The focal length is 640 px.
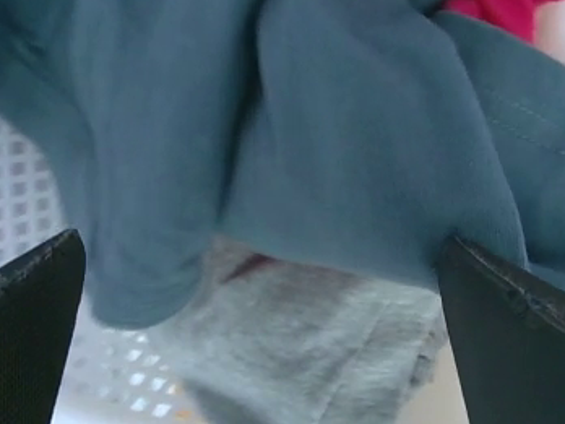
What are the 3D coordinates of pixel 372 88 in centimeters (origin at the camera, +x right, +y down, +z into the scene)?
(2.2, -3.0, 15.6)

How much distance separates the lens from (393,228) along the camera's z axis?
0.158 m

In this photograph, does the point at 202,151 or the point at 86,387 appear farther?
the point at 86,387

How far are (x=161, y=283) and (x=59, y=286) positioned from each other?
8.2 centimetres

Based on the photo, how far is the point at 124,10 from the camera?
22.4 cm

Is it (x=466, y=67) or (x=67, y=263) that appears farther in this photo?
(x=466, y=67)

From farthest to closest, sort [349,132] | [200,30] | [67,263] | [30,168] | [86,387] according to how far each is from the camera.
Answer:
[30,168], [86,387], [200,30], [349,132], [67,263]

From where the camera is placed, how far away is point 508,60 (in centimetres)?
17.0

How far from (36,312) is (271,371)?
0.150 meters

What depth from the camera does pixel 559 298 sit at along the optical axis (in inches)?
4.09

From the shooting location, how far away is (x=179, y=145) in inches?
7.55

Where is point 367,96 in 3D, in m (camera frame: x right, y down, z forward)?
(0.021, -0.029, 0.156)

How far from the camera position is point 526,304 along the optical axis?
101 mm

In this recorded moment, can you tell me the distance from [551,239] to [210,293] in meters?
0.149

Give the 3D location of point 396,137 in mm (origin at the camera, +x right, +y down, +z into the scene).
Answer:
(28, -18, 154)

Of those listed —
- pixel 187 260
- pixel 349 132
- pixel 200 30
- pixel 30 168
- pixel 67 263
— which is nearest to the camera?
pixel 67 263

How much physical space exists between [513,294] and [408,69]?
6.8 centimetres

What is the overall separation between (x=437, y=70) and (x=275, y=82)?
0.146ft

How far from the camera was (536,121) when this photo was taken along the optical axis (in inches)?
6.63

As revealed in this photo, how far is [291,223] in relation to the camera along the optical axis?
18.3 centimetres

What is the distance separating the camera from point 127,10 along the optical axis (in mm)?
223

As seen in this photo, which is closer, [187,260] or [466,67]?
[466,67]

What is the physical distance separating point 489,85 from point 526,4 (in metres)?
0.034
